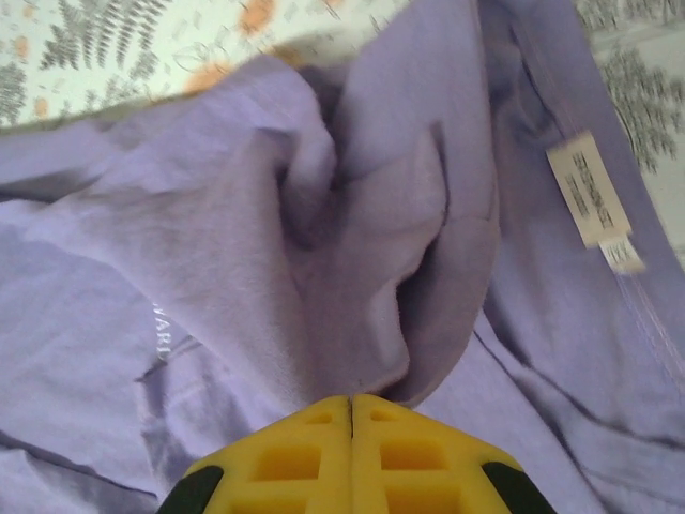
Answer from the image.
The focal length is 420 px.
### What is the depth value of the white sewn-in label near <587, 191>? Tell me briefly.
It's 162mm away.

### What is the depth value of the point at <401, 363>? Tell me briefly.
It's 133mm away.

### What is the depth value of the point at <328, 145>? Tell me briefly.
It's 176mm away.

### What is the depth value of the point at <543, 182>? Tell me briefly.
It's 167mm away.

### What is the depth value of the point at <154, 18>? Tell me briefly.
It's 259mm away.

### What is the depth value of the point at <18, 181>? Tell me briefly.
It's 263mm away.

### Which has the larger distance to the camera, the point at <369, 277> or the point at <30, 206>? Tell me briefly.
The point at <30, 206> lies farther out.

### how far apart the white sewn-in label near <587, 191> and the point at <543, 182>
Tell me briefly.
My estimate is 16mm.

